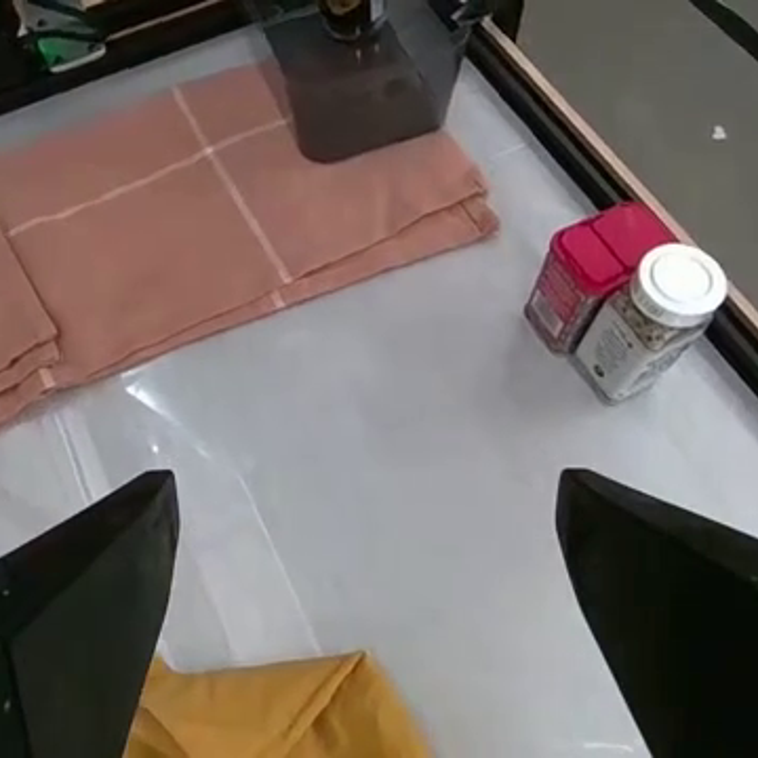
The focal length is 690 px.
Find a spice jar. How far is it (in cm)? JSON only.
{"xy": [649, 323], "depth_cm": 36.6}
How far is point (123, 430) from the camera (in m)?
0.453
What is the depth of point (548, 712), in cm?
36.7
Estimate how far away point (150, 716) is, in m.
0.340
